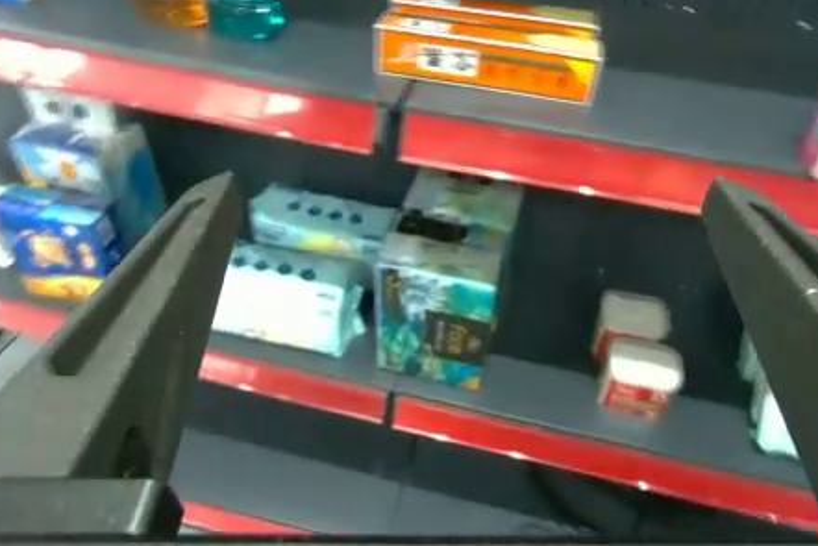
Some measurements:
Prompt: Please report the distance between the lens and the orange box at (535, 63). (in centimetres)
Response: 50.3

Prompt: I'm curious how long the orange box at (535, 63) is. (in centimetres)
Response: 18.7

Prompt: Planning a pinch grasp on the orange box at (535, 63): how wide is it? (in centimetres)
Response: 5.2

